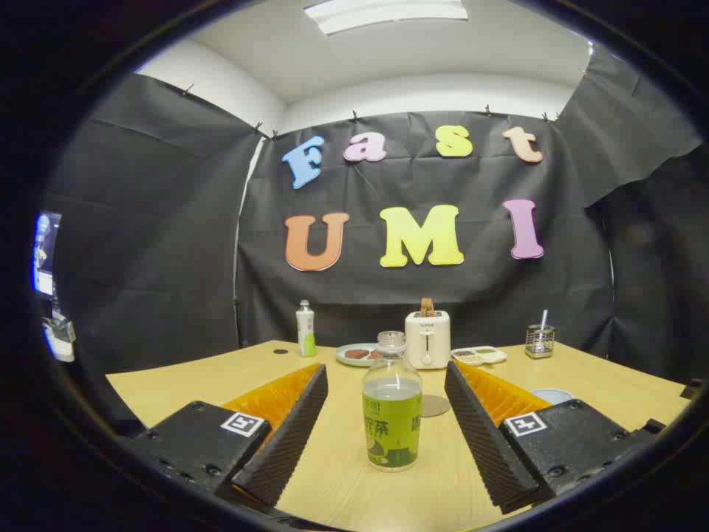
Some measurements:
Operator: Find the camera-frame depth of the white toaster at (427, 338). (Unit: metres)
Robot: Roughly 0.560 meters.
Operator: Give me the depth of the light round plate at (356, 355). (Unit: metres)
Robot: Roughly 0.671 meters.
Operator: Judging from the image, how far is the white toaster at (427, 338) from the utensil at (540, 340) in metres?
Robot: Roughly 0.352 meters.
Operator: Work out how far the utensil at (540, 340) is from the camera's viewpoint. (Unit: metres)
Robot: Roughly 0.495 meters.
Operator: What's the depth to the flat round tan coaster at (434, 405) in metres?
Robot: Roughly 0.345 meters.
